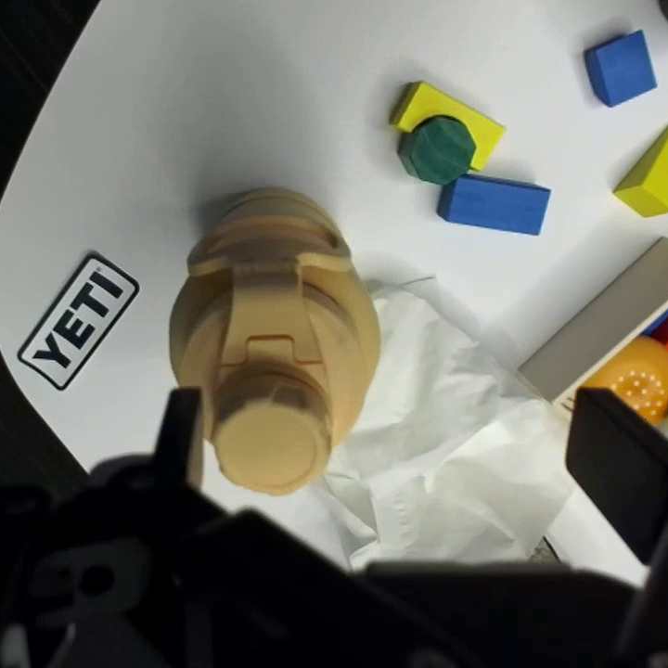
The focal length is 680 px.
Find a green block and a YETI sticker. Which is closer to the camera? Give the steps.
Green block: at (438, 147), depth: about 40.6 cm
YETI sticker: at (99, 290), depth: about 47.9 cm
Compare the depths: 40.6 < 47.9
Closer: green block
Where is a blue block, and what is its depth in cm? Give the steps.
Pixel: (483, 202)
Edges: (441, 194), (544, 212)
Apparent size = sqrt((544 - 441)^2 + (212 - 194)^2) = 105 px
Real size: about 6.4 cm
Distance from the camera = focal length * real size / apparent size = 680 * 6.4 / 105 = 41.4 cm
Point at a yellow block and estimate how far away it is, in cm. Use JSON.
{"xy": [652, 186], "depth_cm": 42.9}
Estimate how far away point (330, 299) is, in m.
0.256
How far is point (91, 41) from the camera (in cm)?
42.7
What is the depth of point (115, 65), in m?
0.431
